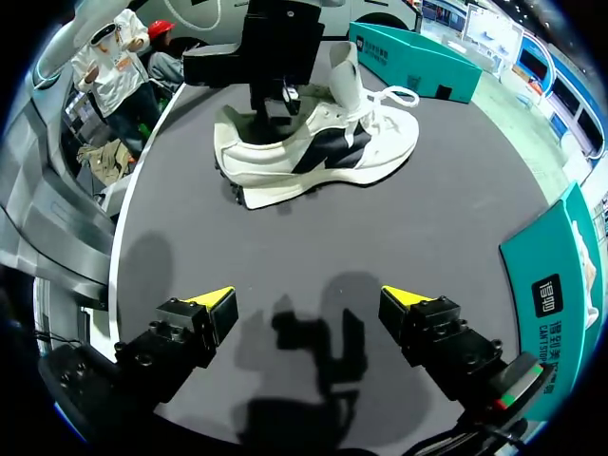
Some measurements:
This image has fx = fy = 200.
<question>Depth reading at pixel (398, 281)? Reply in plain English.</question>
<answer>The scene depth at pixel (398, 281) is 7.9 in.</answer>
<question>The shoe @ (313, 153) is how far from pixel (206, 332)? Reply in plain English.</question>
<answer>Straight-line distance, pixel (206, 332) to the shoe @ (313, 153): 7.5 in.</answer>
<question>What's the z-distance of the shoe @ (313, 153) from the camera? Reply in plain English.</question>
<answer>Along the camera's viewing axis, the shoe @ (313, 153) is 8.2 in out.</answer>
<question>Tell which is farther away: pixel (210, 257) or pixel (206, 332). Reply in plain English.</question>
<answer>From the camera's viewpoint, the farther of pixel (210, 257) and pixel (206, 332) is pixel (210, 257).</answer>
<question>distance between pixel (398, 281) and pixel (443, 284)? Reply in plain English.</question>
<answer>The direct distance between pixel (398, 281) and pixel (443, 284) works out to 2.5 in.</answer>
